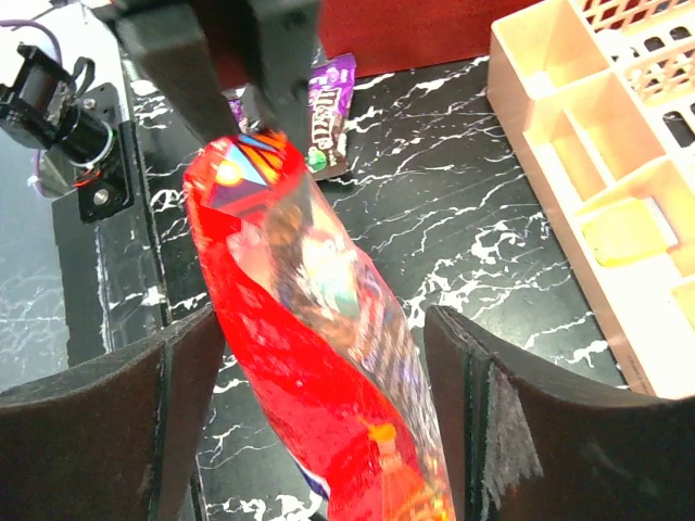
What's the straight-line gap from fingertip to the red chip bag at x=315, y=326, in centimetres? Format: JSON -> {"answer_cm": 1.5}
